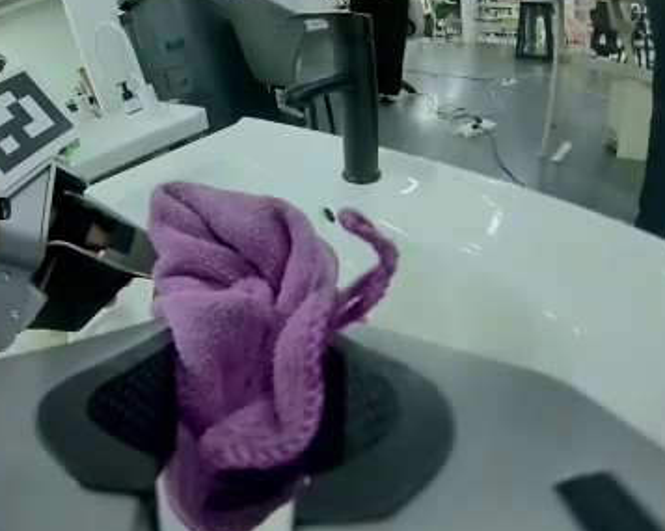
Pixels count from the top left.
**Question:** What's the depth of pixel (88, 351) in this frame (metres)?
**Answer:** 0.063

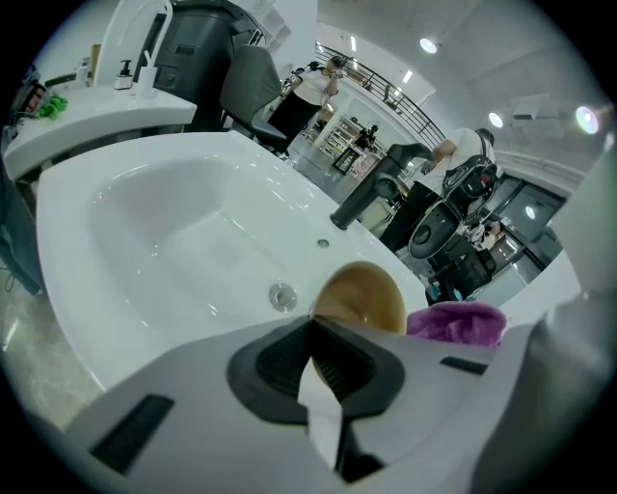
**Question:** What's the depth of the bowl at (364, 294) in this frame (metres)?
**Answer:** 0.140

